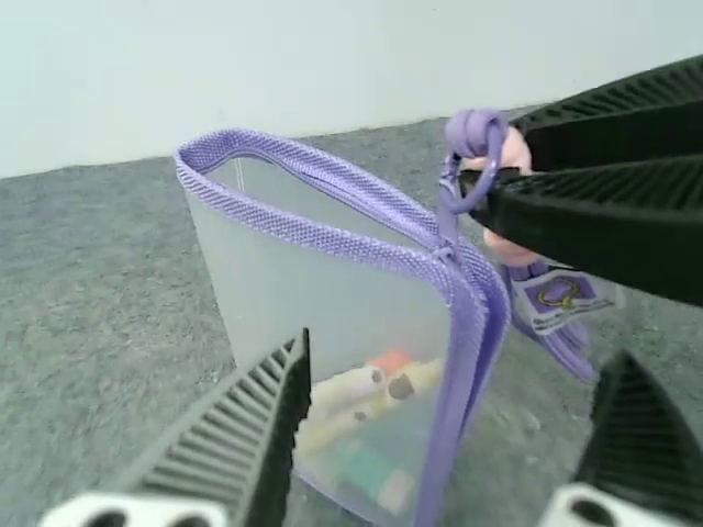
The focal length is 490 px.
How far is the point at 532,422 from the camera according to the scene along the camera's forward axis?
1.126ft

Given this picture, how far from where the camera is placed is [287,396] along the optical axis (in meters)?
0.104

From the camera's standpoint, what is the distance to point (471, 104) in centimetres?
64.2

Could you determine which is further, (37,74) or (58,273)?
(37,74)

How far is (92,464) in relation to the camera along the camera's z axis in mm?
306

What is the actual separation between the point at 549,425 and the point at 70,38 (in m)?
0.506

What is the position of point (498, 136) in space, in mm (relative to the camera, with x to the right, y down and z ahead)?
(37, -32, 122)

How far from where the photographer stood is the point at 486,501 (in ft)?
0.999

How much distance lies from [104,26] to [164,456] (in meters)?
0.476

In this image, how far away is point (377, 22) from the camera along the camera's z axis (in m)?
0.531

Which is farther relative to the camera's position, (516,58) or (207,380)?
(516,58)

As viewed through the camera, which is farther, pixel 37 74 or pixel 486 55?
pixel 486 55

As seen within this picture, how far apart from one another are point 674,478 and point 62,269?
448mm

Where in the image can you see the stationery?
(368, 387)

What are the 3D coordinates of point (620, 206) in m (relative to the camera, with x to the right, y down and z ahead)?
(0.054, -0.012, 0.099)

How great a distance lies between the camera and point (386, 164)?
21.80 inches

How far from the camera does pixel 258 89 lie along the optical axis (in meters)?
0.534

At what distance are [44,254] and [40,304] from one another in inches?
2.32
